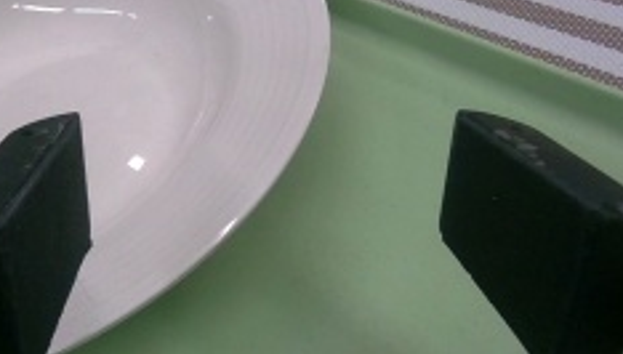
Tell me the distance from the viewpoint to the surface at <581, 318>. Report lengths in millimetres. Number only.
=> 82
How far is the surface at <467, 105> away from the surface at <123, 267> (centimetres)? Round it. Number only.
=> 12
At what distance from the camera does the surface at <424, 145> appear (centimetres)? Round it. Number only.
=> 19
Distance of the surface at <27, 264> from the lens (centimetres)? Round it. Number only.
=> 7
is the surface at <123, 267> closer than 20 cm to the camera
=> yep
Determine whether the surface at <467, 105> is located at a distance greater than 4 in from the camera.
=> yep
